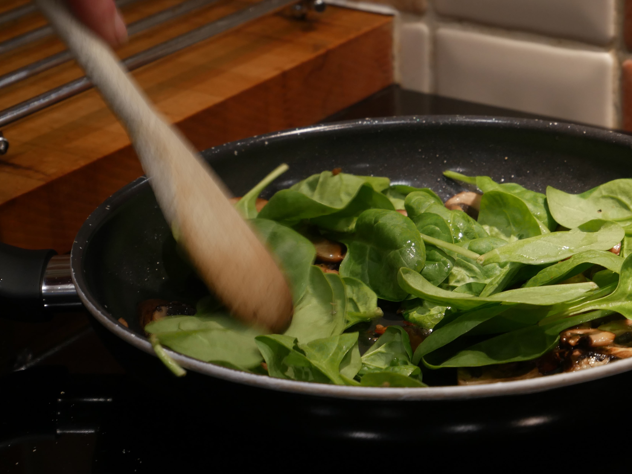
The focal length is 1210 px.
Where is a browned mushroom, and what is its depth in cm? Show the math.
Position in the image: (497, 373)
Opposite edges: (457, 377), (537, 369)
Size in pixels = √((537 − 457)² + (377 − 369)²) = 80 px
Physical size ≈ 3.1 cm
Distance = focal length × physical size / size in pixels = 1210 × 3.1 / 80 = 46.9 cm
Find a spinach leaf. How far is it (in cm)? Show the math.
Position in the image: (508, 296)
Opposite edges: (401, 287), (597, 289)
Size in pixels = √((597 − 401)² + (289 − 287)²) = 196 px
Physical size ≈ 7.5 cm
Distance = focal length × physical size / size in pixels = 1210 × 7.5 / 196 = 46.3 cm
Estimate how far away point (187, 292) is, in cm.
53.2
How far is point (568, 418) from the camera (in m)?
0.406
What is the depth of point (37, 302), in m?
0.480
